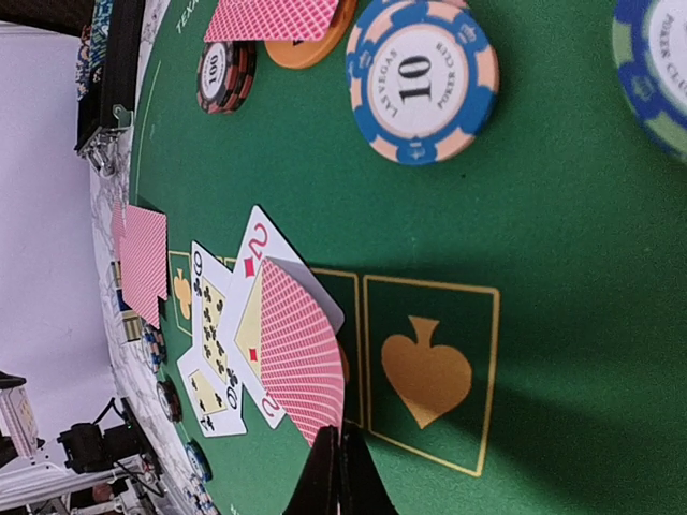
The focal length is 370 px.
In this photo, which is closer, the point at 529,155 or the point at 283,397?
the point at 529,155

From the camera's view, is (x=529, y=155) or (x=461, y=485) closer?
(x=529, y=155)

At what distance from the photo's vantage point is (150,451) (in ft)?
1.628

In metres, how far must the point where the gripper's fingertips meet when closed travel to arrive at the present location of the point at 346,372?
0.030

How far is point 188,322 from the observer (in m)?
0.230

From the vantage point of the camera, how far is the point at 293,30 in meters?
0.105

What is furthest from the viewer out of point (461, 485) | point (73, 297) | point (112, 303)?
point (73, 297)

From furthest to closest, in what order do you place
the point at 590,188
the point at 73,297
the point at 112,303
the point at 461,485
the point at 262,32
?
the point at 73,297, the point at 112,303, the point at 262,32, the point at 461,485, the point at 590,188

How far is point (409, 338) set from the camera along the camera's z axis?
0.330ft

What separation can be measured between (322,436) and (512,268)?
6.0cm

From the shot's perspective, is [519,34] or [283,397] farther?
[283,397]

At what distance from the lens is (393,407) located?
0.354ft

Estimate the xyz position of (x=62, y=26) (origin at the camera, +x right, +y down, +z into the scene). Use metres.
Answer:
(-0.425, -0.357, 0.391)

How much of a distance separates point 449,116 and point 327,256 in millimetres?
63

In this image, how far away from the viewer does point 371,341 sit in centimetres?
11.1

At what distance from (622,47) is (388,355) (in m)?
0.098

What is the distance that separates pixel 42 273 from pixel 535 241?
0.813 meters

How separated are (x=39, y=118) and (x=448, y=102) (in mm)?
781

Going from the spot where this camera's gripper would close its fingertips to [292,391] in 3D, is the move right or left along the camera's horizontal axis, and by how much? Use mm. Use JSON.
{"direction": "left", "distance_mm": 18}

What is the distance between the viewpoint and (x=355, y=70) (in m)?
0.090

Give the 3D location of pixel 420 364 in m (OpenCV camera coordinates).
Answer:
(0.024, 0.031, 0.099)

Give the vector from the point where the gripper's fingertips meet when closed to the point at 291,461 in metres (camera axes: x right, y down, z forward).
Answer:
(-0.022, 0.048, 0.065)

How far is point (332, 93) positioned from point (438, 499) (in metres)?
0.134

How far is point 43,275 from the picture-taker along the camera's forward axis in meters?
0.585

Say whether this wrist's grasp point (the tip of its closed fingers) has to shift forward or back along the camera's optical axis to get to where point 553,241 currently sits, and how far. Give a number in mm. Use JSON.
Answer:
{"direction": "back", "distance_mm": 25}

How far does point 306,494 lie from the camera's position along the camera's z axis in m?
0.062

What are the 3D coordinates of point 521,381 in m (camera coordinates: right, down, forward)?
(0.044, 0.030, 0.077)
